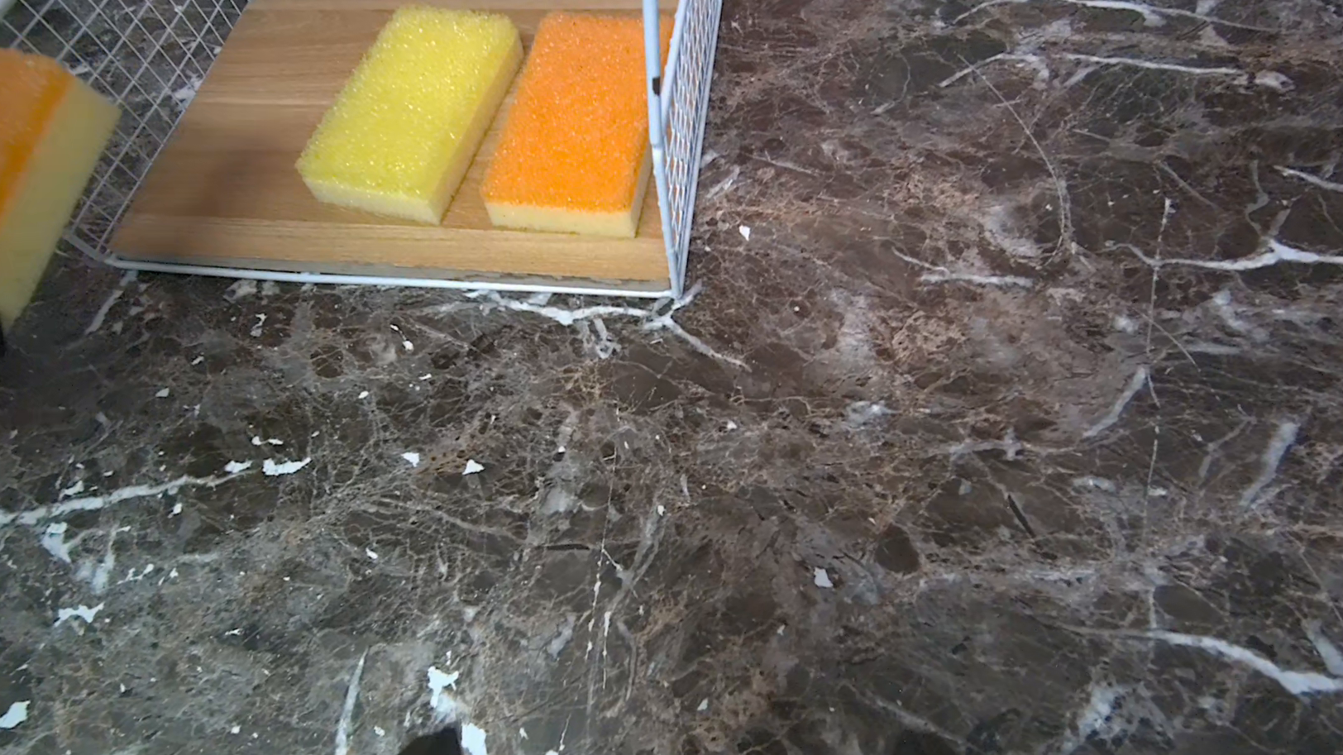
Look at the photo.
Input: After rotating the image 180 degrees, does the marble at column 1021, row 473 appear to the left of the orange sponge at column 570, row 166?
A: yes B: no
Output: A: yes
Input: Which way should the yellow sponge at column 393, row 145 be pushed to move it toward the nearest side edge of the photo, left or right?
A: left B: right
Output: A: left
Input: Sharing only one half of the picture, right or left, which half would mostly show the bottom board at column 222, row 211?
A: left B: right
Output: A: left
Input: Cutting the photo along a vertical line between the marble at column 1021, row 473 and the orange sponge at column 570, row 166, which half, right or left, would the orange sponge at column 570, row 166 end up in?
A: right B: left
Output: B: left
